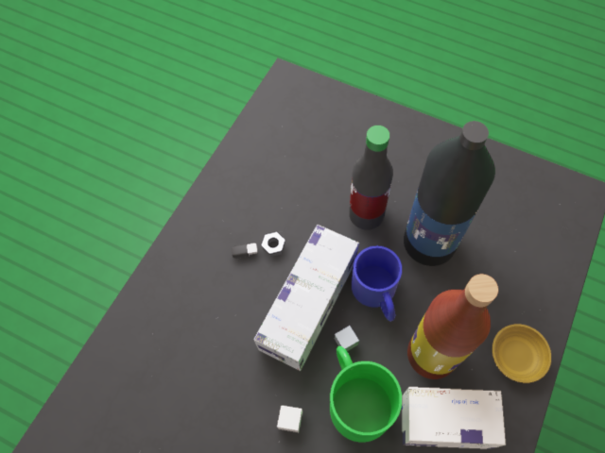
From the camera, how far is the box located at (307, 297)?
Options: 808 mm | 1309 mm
808 mm
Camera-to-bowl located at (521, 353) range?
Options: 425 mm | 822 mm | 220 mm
822 mm
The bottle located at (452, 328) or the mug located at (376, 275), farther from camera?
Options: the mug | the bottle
the mug
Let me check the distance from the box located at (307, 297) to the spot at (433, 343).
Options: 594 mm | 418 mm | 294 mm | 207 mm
207 mm
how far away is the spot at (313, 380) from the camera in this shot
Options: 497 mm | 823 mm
823 mm
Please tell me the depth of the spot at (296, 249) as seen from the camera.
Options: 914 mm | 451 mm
914 mm
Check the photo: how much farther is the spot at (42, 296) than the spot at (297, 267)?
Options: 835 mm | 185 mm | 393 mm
835 mm
